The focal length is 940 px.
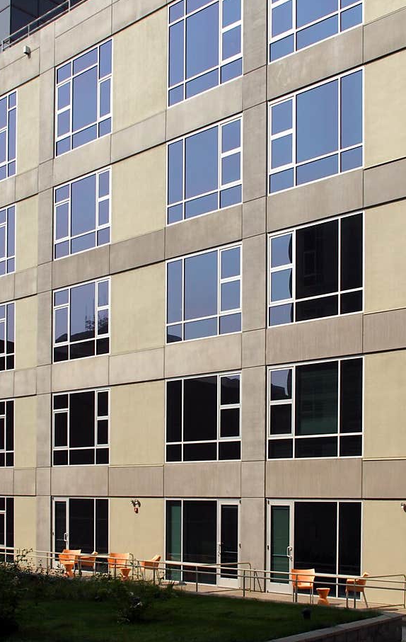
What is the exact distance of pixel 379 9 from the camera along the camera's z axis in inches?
962

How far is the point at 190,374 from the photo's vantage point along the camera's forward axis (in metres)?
28.4

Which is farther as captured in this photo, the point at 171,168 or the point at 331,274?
the point at 171,168

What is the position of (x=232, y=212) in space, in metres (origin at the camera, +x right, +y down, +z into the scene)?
(0.85, -3.15, 27.60)

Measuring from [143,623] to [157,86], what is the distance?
19980 mm

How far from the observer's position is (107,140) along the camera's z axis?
3233 centimetres

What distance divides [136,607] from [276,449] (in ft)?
35.3

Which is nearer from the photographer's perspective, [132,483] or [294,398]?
[294,398]

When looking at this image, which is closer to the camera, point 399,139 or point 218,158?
point 399,139

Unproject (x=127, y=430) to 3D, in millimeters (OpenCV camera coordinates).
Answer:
(-2440, 3528, 30438)

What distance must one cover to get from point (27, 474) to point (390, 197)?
17.9 metres

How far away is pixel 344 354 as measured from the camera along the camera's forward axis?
79.0 ft

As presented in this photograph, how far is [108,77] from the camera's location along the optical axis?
32.9m

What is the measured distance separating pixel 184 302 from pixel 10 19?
2780 centimetres

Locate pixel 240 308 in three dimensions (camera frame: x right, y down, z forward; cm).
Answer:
(108, -36, 2699)

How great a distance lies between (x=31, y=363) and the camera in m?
35.0

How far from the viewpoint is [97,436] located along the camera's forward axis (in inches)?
1247

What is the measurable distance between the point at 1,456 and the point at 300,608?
66.9 feet

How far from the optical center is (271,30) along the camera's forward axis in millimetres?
27281

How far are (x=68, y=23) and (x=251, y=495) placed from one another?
756 inches

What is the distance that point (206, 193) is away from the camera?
28.6 meters
